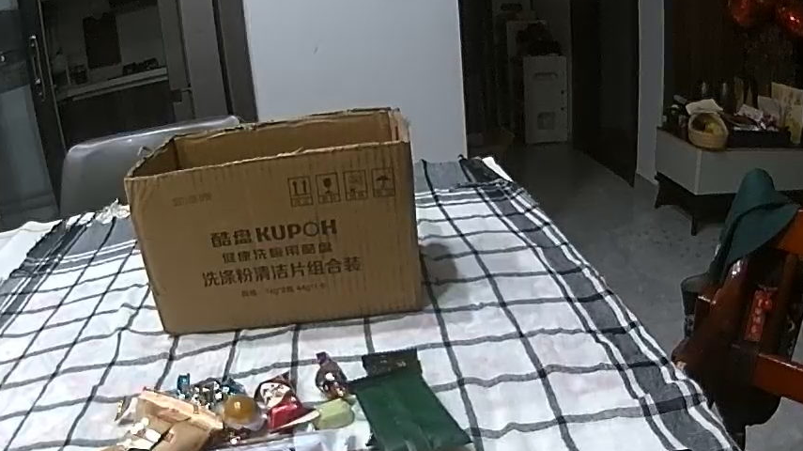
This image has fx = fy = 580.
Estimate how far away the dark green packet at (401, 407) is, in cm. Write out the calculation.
Actual span ≈ 4.6 cm
Endpoints: (368, 422), (433, 393)
Span in pixels = sqrt((433 - 368)^2 + (422 - 393)^2) = 71 px
Distance = focal length * actual span / span in pixels = 580 * 4.6 / 71 = 37.6 cm
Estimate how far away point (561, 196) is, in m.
2.823
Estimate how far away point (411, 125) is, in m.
1.634
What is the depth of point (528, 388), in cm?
39.3
